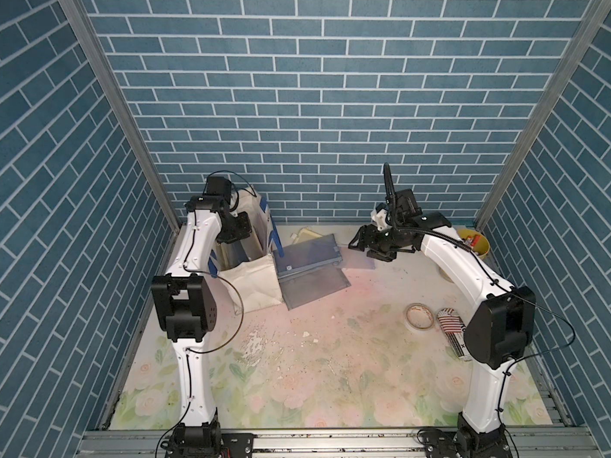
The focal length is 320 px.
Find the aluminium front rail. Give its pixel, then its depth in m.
(400, 452), 0.768 m
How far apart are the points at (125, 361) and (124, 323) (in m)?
0.11
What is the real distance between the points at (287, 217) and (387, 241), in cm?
57.7
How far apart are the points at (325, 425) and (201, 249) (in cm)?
52.7
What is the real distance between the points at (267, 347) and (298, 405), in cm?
18.4
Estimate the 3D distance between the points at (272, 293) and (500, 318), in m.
0.64
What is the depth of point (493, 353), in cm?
52.5
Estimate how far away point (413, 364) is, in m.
0.89
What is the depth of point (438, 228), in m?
0.64
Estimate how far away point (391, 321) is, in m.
0.98
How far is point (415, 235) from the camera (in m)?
0.66
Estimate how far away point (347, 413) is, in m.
0.81
